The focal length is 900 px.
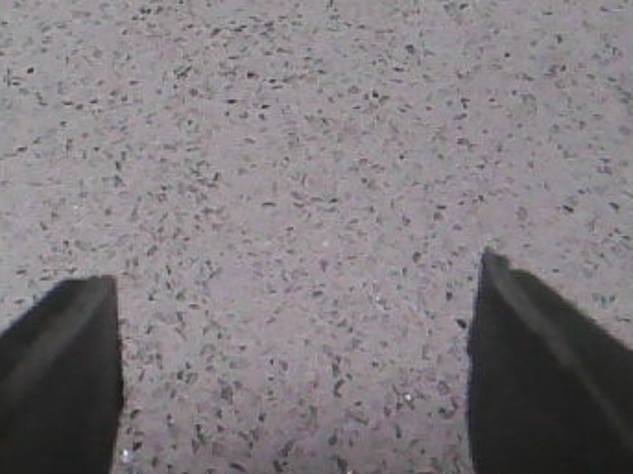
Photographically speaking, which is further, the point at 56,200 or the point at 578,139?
the point at 578,139

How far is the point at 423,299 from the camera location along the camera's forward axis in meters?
0.226

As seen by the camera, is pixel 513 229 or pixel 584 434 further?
pixel 513 229

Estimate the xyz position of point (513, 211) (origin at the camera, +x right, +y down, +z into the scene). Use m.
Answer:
(0.052, -0.007, 0.241)

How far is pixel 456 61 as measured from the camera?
26.3 cm

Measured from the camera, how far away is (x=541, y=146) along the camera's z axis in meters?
0.252

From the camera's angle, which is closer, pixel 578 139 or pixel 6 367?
pixel 6 367

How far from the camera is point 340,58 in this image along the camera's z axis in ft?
0.847

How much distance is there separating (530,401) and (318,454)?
111 millimetres

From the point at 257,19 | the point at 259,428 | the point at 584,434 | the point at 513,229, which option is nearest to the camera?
the point at 584,434

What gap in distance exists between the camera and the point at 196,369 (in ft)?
0.690

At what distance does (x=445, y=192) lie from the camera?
0.791 ft

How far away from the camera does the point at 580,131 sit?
0.840ft

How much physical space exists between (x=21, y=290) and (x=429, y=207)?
103 millimetres

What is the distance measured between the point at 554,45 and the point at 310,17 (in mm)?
74

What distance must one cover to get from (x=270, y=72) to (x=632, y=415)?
7.27 inches

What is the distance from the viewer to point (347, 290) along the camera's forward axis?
22.4cm

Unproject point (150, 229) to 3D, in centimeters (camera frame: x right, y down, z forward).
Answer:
(-4.1, -0.2, 22.5)

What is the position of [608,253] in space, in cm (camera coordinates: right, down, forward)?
(7.5, 0.4, 23.9)

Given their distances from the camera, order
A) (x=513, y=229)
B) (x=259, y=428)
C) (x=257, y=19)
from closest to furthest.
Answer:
(x=259, y=428), (x=513, y=229), (x=257, y=19)

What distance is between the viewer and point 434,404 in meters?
0.214

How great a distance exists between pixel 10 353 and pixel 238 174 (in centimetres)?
14.4

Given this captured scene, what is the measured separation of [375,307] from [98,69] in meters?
0.100
